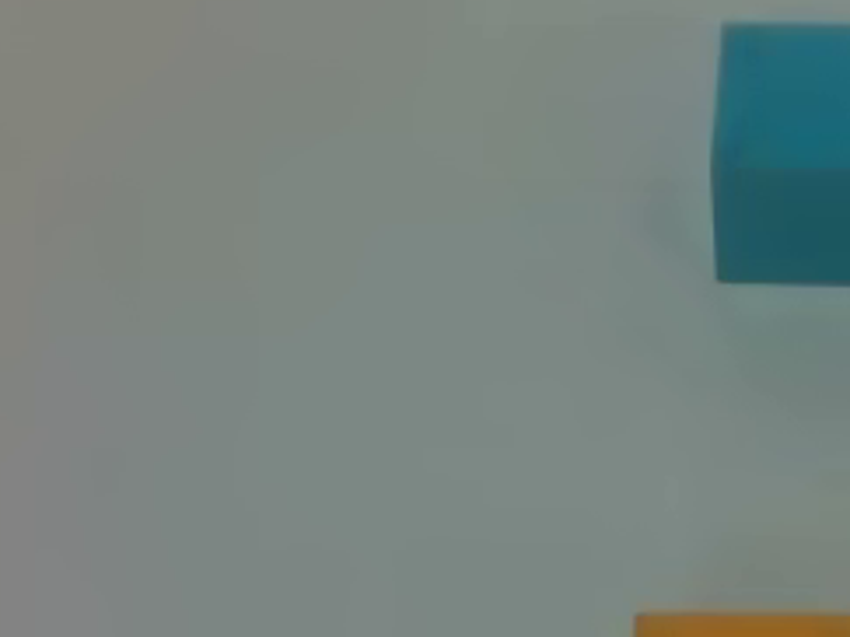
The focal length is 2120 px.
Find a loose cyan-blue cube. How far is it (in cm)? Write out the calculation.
Position in the image: (813, 152)
Edge pixels: (809, 26), (809, 285)
Apparent span = 285 - 26 = 259 px
Physical span ~ 4.9 cm
Depth = focal length * physical span / apparent span = 2120 * 4.9 / 259 = 40.1 cm
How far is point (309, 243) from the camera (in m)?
0.418
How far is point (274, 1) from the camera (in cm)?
45.8
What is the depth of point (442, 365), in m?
0.400
